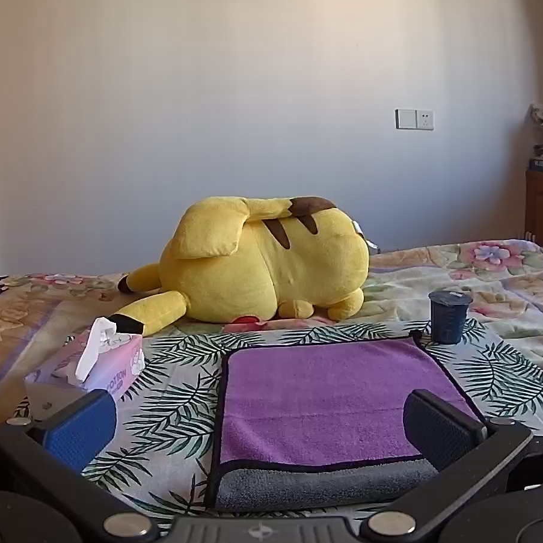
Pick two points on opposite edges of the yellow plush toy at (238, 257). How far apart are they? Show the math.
True size ≈ 21.2 cm
Edge pixels: (234, 197), (243, 316)
Size in pixels = √((243 − 234)² + (316 − 197)²) = 119 px
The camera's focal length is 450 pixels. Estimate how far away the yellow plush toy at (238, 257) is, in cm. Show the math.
Distance from the camera = focal length × true size ÷ size in pixels = 450 × 21.2 ÷ 119 = 80.2 cm
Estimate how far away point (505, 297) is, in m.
0.825
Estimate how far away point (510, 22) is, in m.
1.539
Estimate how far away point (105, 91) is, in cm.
159.4
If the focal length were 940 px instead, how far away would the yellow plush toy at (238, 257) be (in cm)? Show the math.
Distance from the camera = focal length × true size ÷ size in pixels = 940 × 21.2 ÷ 119 = 167.5 cm
